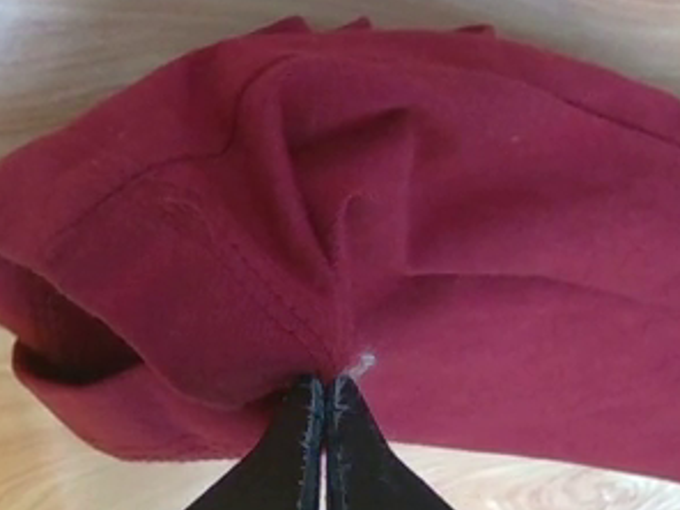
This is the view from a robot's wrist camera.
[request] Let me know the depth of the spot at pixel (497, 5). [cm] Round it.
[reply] 22 cm
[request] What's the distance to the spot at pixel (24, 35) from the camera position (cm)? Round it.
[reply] 19 cm
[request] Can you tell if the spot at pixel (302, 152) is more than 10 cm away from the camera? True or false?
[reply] true
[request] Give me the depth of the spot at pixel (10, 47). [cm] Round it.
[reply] 19 cm
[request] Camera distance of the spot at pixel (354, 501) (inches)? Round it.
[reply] 4 in
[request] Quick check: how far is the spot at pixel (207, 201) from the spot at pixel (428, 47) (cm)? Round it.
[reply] 6 cm
